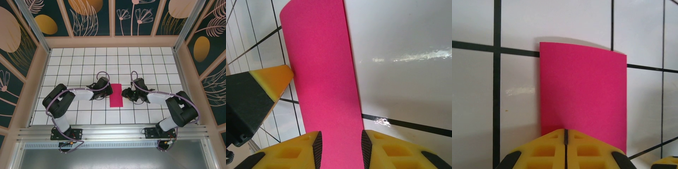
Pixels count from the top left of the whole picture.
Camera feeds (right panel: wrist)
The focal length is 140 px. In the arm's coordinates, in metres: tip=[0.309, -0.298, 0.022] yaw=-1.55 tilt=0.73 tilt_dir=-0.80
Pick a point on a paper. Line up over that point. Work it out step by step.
Paper: at (583, 91)
Where the gripper would land: (557, 131)
Offset right in the picture ≈ 0.023 m
Offset up in the picture ≈ 0.030 m
Picture right, in the arm's axes = (cos(yaw), sin(yaw)) = (cos(-1.55), sin(-1.55)) = (0.021, -1.000)
Picture up, in the arm's axes = (-sin(yaw), cos(yaw)) = (1.000, 0.021)
Move = offset right × picture right + offset up × picture up = 0.023 × (0.021, -1.000) + 0.030 × (1.000, 0.021) = (0.030, -0.022) m
Target = tip + move = (0.309, -0.298) + (0.030, -0.022) = (0.339, -0.320) m
Distance to move = √(0.030² + (-0.022)²) = 0.037 m
Lined up to begin with (within 0.02 m)? 0.037 ≥ 0.02, so no
